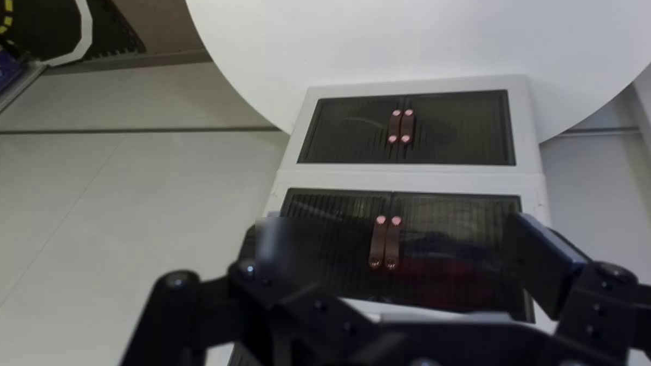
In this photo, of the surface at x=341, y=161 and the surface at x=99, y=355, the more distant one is the surface at x=99, y=355.
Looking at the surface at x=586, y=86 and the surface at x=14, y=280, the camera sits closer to the surface at x=586, y=86.
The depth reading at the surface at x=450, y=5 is 0.718 metres.
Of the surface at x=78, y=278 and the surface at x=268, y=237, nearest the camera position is the surface at x=268, y=237.
